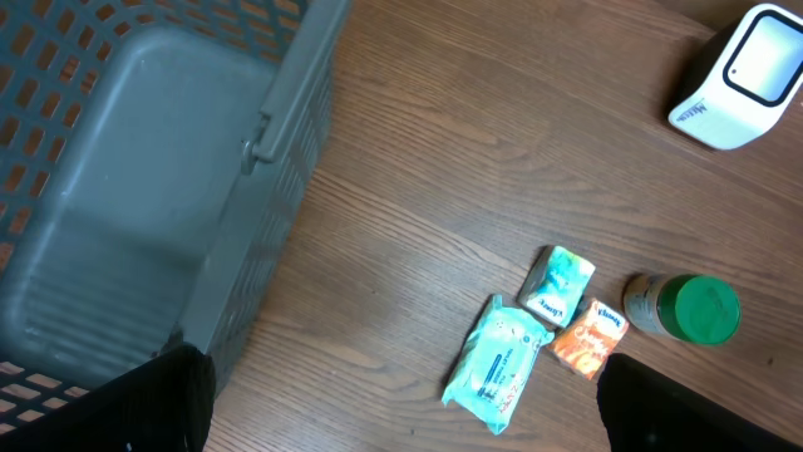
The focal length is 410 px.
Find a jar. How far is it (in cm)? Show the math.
Pixel: (681, 306)
Opposite edges: (682, 275), (682, 339)
Apparent size = 339 − 275 = 64 px
Real size ≈ 6.1 cm
Distance from the camera = focal length × real size / apparent size = 410 × 6.1 / 64 = 39.1 cm
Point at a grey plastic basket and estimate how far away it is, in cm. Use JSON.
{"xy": [166, 93], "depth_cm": 42.5}
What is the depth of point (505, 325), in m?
0.430
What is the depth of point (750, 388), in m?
0.465
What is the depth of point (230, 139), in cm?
42.6
